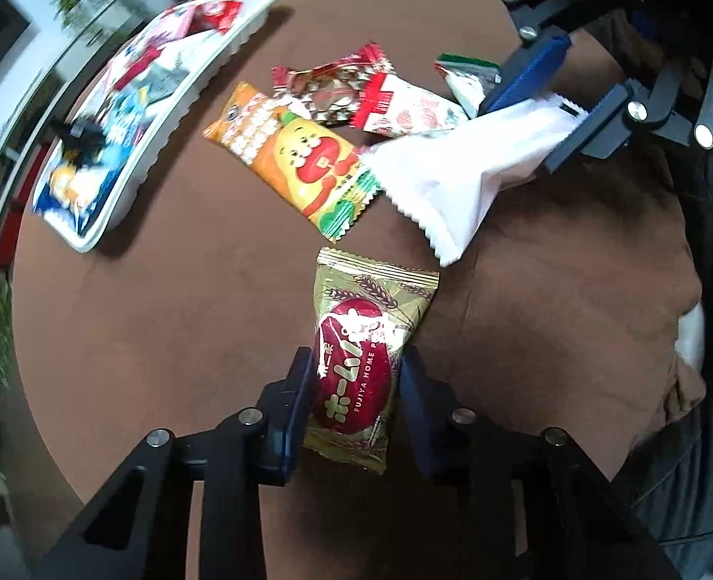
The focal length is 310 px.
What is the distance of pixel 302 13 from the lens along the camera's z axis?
216 millimetres

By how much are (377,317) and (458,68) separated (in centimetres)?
14.8

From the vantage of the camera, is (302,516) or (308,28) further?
(308,28)

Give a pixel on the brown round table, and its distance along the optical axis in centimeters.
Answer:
(164, 307), 17.3 centimeters

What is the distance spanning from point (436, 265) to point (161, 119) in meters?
0.218

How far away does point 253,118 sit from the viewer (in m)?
0.172

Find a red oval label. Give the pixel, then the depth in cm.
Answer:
(361,358), 12.0 cm

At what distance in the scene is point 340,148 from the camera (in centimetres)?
15.8

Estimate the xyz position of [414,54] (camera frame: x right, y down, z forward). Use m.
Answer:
(0.044, -0.178, 0.183)

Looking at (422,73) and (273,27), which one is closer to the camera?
(422,73)

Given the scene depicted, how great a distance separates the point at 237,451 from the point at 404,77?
228 millimetres

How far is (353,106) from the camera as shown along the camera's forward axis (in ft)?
0.525

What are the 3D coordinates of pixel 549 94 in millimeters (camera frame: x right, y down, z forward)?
(91, -91, 103)

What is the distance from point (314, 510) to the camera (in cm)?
13.7

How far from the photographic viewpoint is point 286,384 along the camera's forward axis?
3.72 inches

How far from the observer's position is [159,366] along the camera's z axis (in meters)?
0.167

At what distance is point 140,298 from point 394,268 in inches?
6.79

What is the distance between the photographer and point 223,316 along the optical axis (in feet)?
0.543

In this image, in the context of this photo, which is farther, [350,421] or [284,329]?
[284,329]
